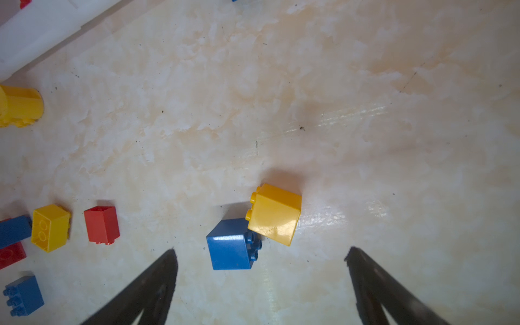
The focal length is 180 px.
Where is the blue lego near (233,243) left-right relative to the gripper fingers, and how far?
0.024 m to the left
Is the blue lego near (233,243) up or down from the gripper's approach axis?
down
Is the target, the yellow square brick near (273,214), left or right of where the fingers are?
right
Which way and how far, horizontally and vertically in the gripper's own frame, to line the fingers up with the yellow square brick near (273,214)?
0.011 m to the right, then 0.022 m down
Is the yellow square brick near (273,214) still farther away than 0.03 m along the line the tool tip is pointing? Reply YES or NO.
YES
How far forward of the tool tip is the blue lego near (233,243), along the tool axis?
0.051 m
